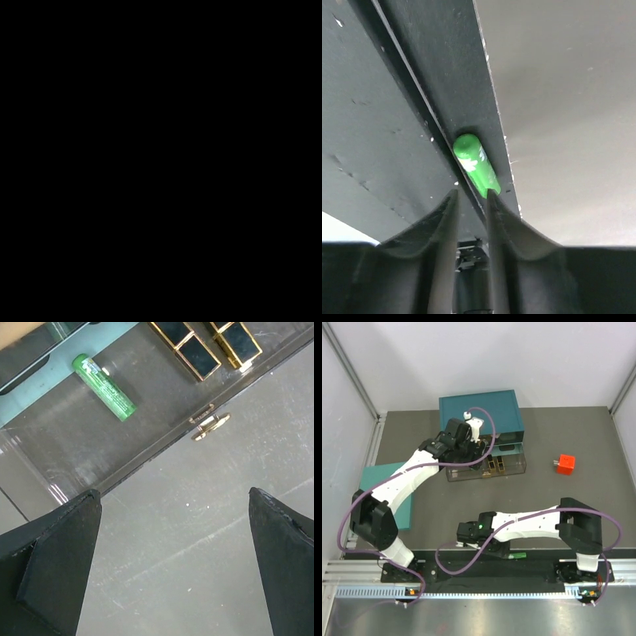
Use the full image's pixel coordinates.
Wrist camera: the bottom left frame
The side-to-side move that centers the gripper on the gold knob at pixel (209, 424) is 0.030 m right.
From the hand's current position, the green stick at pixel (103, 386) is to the left.
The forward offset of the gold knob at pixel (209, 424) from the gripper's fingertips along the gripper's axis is 0.108 m.
